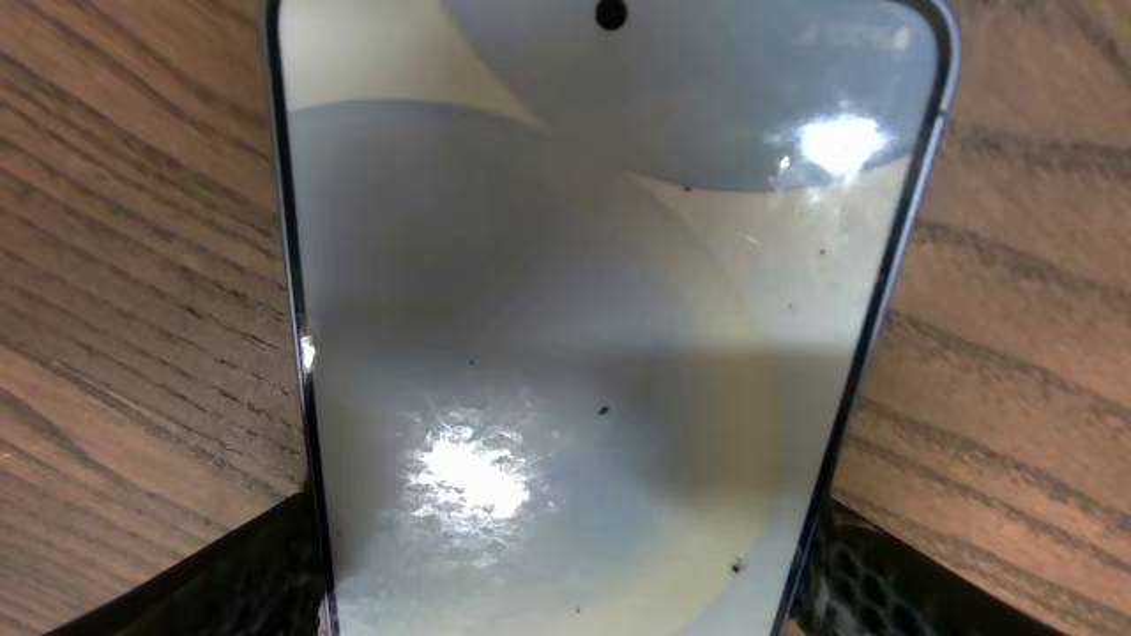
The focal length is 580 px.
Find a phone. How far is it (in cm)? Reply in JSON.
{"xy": [603, 179], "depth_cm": 6.7}
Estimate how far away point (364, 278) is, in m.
0.071
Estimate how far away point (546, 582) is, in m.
0.088
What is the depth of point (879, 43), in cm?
6.3
